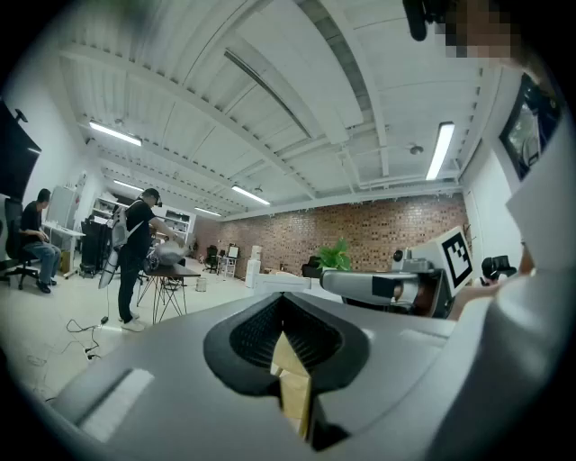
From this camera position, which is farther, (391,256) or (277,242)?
(277,242)

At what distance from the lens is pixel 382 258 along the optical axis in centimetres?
227.7

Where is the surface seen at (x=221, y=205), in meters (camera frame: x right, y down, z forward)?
(-2.514, -0.909, 5.187)

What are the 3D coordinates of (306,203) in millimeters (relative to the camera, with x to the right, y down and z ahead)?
(613, -673, 3699)

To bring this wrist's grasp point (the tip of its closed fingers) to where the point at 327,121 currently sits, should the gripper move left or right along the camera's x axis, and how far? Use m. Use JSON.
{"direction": "right", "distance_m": 0.473}

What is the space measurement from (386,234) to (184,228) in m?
6.34

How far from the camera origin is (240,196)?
447.7 cm

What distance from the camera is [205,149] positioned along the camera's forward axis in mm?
2295

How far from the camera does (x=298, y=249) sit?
356.0 cm

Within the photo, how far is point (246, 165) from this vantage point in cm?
279.5

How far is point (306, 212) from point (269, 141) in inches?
82.49

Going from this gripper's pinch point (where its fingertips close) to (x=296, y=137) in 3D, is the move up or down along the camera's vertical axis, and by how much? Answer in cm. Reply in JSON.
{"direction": "up", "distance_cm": 150.4}

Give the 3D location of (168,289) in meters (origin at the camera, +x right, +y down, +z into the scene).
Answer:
(-2.343, 1.247, 2.142)

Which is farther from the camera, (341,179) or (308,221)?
(308,221)

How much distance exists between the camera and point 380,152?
6.150 feet

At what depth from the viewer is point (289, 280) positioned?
29.98 inches

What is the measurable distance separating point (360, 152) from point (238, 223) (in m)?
5.11

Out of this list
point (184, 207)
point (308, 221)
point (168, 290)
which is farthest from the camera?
point (184, 207)

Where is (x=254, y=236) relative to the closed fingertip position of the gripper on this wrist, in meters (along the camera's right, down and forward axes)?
(-1.091, 0.240, 4.739)

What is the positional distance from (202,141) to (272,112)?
1.49m

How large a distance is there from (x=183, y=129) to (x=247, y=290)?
3.91 meters

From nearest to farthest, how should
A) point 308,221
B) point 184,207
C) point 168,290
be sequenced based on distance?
point 168,290 < point 308,221 < point 184,207

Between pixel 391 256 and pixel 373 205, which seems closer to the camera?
pixel 391 256

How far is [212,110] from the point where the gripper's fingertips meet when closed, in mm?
2337

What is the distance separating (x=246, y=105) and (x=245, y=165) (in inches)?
56.45

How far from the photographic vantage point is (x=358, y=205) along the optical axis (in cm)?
282.9

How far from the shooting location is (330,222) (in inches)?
124.84
